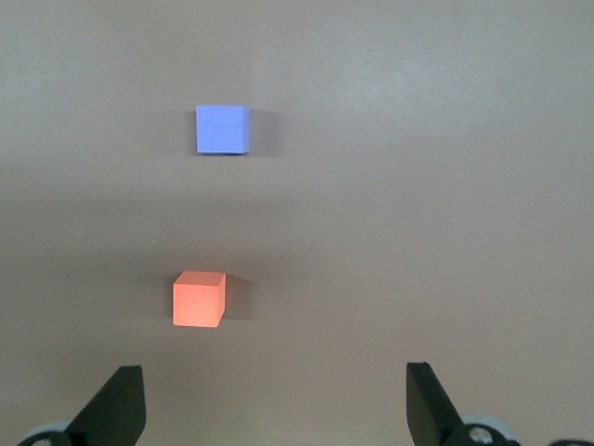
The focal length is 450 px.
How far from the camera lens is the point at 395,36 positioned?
1.947 ft

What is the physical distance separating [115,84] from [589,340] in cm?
79.4

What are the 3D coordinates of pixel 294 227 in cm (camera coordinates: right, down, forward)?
(-0.3, 0.6, 65.5)

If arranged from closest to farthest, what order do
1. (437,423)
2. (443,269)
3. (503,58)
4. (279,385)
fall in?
(437,423) → (503,58) → (443,269) → (279,385)

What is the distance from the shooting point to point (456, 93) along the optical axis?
0.60m

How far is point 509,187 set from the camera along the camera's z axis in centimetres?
62.8

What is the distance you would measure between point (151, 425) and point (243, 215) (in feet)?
1.25

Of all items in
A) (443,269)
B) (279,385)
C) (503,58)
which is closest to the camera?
(503,58)

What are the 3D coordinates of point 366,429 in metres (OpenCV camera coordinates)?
(0.111, 0.328, 0.717)

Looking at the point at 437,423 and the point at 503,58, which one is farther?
the point at 503,58

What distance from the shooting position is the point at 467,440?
10.3 cm

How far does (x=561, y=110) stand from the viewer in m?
0.60

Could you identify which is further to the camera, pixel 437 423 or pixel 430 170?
pixel 430 170

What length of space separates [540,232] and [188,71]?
553mm

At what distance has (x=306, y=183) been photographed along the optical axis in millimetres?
641

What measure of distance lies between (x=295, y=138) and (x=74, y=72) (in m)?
0.33

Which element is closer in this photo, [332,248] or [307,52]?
[307,52]

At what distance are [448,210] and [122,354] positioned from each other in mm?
544

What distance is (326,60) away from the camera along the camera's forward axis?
0.60 m

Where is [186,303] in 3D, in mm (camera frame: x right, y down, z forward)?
(-152, 110, 621)

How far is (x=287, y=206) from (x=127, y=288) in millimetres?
277

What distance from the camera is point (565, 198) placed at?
62.7 cm

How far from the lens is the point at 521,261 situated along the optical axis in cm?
64.9
